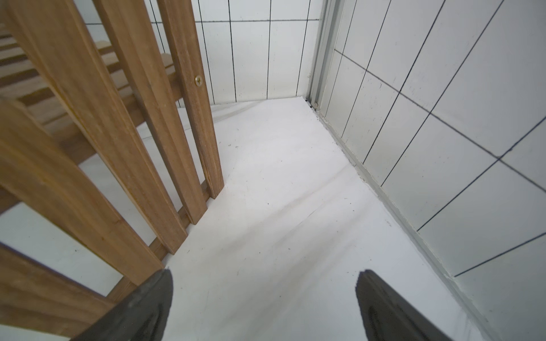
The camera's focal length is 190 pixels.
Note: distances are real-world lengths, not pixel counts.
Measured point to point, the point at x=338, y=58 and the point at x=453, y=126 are 26 centimetres apart.
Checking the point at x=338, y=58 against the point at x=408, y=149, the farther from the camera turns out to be the point at x=338, y=58.
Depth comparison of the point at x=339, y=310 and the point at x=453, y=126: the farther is the point at x=453, y=126.
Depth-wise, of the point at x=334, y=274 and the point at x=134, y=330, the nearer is the point at x=134, y=330.
